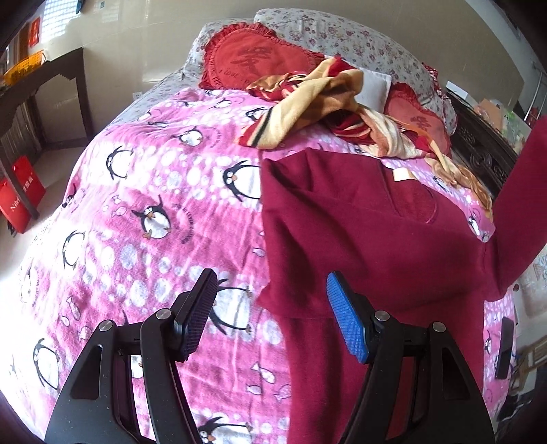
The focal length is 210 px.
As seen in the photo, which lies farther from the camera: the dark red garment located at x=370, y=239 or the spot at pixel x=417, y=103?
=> the spot at pixel x=417, y=103
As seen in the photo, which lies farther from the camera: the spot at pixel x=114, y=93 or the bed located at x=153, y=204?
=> the spot at pixel x=114, y=93
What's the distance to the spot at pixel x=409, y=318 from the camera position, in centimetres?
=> 18.1 centimetres
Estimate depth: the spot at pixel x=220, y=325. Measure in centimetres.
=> 17.1 centimetres
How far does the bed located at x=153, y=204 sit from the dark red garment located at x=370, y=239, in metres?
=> 0.248 metres
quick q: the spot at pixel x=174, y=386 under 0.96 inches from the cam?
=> no
